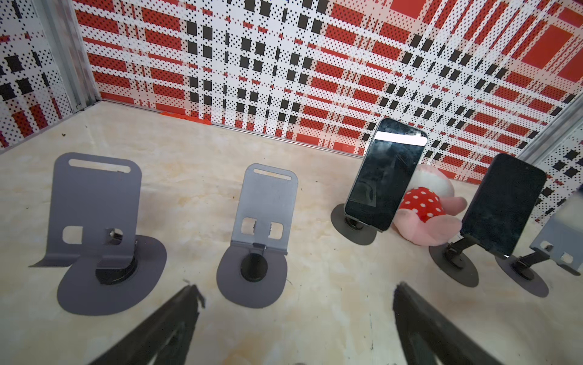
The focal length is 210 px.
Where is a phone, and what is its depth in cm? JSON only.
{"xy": [386, 177], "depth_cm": 29.9}
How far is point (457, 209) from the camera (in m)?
0.36
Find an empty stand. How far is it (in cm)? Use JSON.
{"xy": [94, 203], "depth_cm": 16.9}
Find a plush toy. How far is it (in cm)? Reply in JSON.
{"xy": [422, 206], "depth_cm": 35.4}
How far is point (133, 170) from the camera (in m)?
0.17
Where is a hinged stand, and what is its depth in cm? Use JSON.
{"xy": [454, 262], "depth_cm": 34.9}
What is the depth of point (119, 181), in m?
0.17
